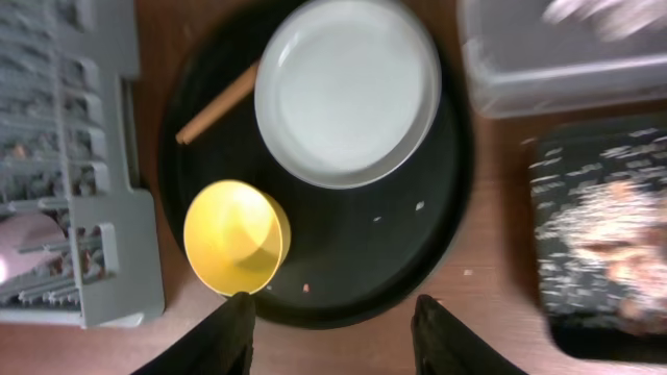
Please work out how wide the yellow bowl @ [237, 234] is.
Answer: Close to 116 millimeters.
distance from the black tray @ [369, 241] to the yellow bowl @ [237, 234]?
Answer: I'd say 158 millimeters.
